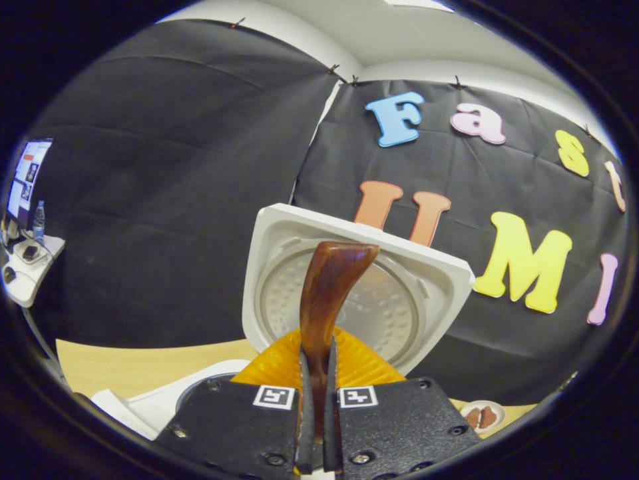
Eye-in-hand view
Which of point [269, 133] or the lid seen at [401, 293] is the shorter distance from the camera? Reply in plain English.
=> The lid seen at [401, 293].
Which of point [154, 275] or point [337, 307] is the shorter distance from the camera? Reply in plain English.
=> Point [337, 307].
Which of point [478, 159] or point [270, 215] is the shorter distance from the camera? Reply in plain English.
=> Point [270, 215].
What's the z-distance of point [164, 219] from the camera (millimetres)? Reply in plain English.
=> I'd estimate 703 mm.
